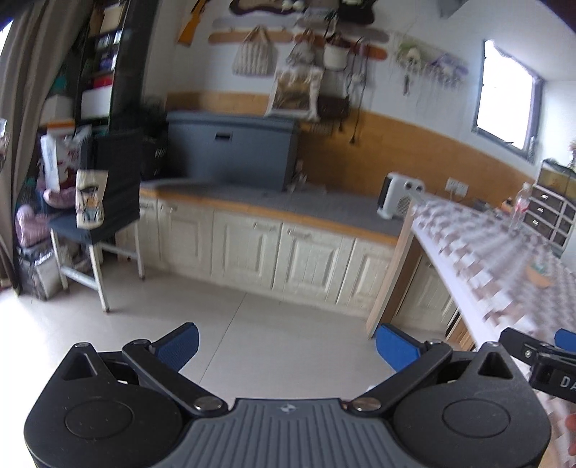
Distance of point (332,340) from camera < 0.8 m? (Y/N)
N
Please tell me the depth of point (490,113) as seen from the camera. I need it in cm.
Estimated at 124.5 cm.
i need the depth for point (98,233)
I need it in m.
It's 0.917 m away.
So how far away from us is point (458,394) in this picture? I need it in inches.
About 2.2 in.
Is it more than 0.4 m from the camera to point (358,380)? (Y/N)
Y
